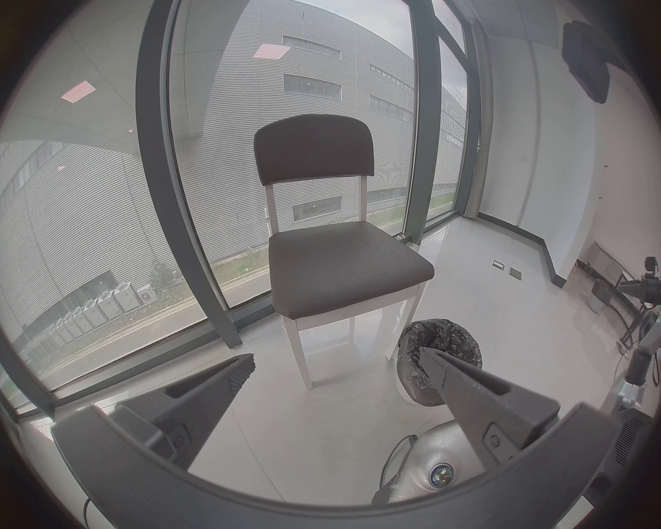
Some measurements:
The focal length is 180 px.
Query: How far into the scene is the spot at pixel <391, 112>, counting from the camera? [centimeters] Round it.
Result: 82 centimeters
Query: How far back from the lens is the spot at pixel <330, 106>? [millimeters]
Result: 620 millimeters
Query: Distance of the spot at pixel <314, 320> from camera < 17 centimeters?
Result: no
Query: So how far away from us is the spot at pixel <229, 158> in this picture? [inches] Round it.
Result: 20 inches
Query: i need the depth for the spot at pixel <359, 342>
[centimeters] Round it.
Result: 69 centimeters
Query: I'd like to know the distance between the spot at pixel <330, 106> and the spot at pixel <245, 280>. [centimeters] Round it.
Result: 86 centimeters
